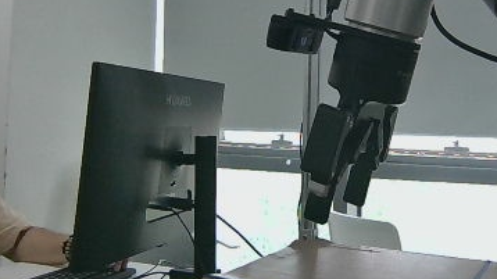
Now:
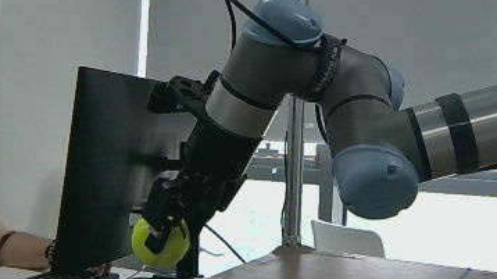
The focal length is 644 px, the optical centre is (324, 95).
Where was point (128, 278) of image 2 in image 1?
[145, 273]
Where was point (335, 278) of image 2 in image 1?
[353, 272]
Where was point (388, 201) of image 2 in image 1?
moved
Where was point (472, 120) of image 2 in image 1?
moved
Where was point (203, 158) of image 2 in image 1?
moved
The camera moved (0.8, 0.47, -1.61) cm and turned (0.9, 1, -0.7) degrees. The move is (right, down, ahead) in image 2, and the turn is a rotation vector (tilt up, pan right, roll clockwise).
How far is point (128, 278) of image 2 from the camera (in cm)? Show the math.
In image 1: (145, 273)
Lens distortion: small
With the camera's turn undone = (145, 273) rotated by (-0.9, -1, 0.7) degrees = (130, 283)
Disparity in y = 283 - 278 = 5 px, too small to triangulate
Estimated depth ≈ 143.6 cm
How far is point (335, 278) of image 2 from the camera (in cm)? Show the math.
In image 1: (353, 272)
Lens distortion: small
With the camera's turn undone = (353, 272) rotated by (-0.9, -1, 0.7) degrees = (340, 283)
Disparity in x = 340 - 335 = 5 px, too small to triangulate
Estimated depth ≈ 114.5 cm
